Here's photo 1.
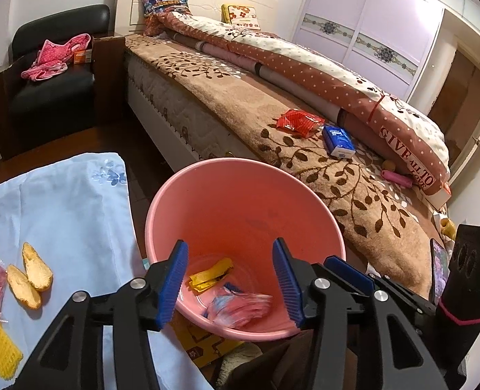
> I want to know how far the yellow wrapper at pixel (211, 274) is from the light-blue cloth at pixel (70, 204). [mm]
272
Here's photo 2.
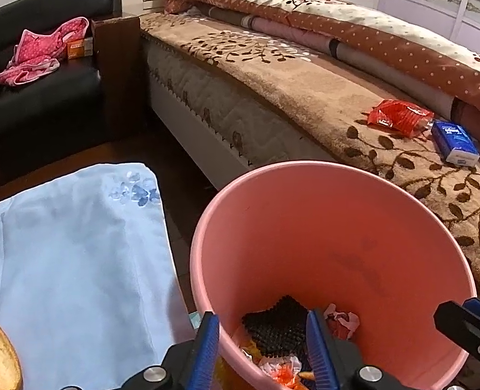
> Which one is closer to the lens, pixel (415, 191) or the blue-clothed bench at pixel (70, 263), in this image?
blue-clothed bench at pixel (70, 263)
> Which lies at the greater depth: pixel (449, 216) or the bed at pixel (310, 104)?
bed at pixel (310, 104)
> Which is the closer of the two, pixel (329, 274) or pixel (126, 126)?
pixel (329, 274)
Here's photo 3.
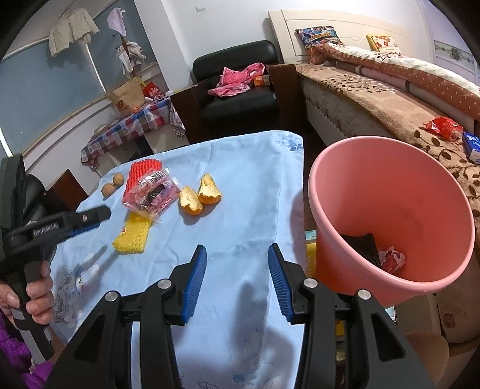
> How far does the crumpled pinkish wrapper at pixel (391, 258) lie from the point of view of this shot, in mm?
229
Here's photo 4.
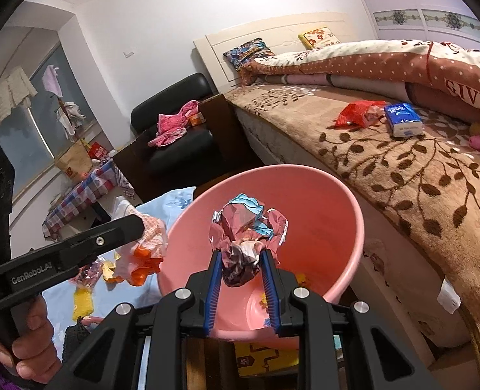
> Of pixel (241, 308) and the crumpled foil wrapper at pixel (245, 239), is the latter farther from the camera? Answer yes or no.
No.
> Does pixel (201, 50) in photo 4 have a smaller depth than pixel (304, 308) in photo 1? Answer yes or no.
No.
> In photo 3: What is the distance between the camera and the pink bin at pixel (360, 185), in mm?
246
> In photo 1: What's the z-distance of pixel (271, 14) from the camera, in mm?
1733
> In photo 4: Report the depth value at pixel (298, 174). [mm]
247
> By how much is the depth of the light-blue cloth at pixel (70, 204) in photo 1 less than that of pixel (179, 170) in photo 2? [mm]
906
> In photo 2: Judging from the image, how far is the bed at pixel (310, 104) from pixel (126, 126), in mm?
998
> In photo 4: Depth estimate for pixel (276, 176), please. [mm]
270
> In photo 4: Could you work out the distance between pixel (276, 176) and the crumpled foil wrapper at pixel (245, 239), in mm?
164
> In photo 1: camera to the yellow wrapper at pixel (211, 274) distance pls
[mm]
372
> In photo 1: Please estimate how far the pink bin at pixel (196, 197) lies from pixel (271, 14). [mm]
2584
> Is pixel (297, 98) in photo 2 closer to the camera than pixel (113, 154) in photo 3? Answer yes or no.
Yes.
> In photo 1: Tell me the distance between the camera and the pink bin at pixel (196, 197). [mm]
270
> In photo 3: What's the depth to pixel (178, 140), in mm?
1438
